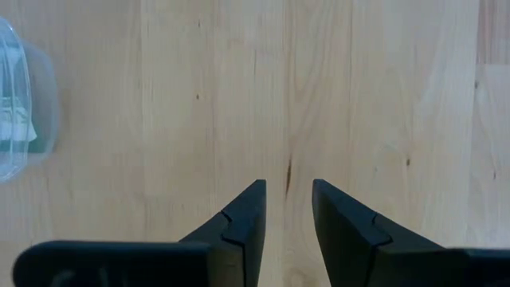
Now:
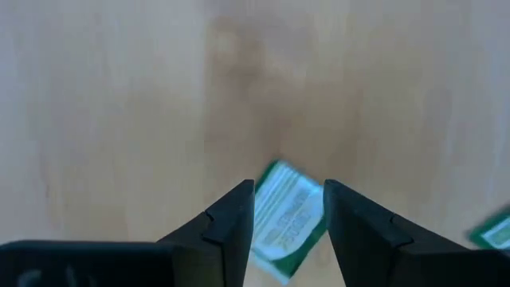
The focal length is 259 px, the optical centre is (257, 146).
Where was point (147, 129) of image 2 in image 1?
out of view
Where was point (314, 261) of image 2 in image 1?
out of view
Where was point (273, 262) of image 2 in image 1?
out of view
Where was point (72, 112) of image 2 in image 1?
out of view
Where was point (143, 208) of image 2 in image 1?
out of view
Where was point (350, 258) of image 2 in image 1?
on the gripper
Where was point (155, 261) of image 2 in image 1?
on the gripper
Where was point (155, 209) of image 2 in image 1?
out of view
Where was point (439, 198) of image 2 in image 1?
out of view
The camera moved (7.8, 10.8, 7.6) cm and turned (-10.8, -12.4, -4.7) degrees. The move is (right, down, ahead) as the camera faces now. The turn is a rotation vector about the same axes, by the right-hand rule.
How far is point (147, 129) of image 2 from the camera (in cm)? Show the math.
Match in image 1: out of view, so can't triangulate
Depth: about 12.7 cm
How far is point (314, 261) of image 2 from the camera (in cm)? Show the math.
Match in image 1: out of view, so can't triangulate
Depth: about 13.1 cm
